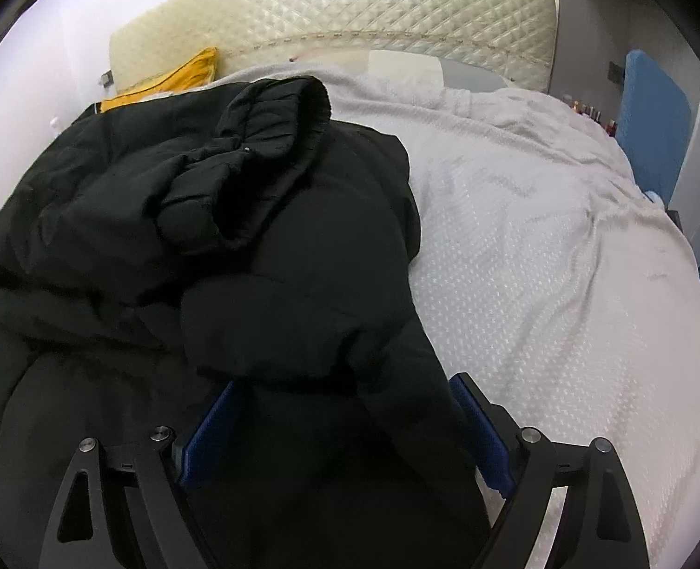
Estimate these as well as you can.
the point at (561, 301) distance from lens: 0.159 m
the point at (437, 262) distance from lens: 0.190 m
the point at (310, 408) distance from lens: 0.115 m
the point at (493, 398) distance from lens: 0.126 m
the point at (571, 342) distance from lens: 0.139 m
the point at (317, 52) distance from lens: 0.619 m
